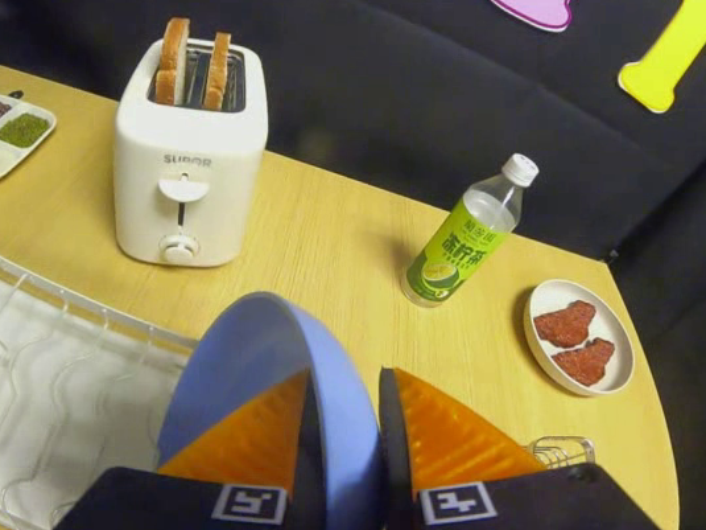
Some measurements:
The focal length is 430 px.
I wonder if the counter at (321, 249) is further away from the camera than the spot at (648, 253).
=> No
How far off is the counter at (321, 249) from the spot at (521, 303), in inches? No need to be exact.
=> The distance is about 11 in.
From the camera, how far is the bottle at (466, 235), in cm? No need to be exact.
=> 41 cm, roughly.
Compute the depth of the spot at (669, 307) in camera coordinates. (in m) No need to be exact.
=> That's 0.80 m.
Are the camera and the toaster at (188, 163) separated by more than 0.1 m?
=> Yes
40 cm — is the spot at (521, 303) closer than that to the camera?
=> No
